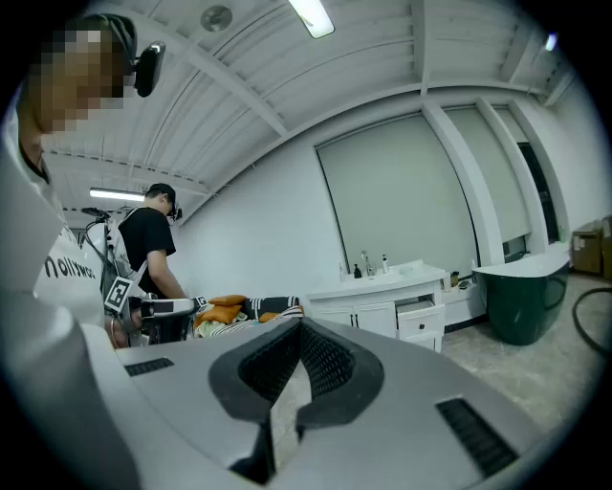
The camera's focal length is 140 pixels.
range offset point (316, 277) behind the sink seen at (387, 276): 0.5 m
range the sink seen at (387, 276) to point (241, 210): 2.2 m
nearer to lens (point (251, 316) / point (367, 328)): point (367, 328)
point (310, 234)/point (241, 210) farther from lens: point (241, 210)
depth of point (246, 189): 2.2 m
